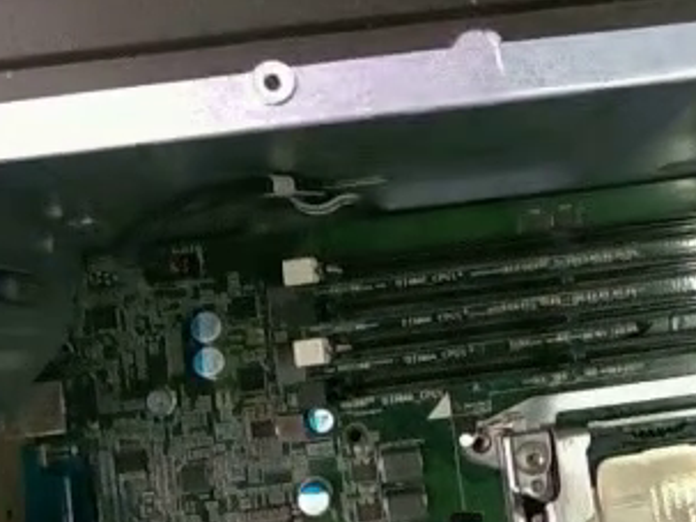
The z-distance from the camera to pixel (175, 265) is 24.6 cm.
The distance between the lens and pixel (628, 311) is 24.3 cm.
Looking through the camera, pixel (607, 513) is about 23.3 cm away.
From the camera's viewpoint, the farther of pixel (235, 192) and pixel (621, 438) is pixel (621, 438).
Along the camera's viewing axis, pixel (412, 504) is 23.5 cm out.
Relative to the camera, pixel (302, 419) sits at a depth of 24.0 cm.
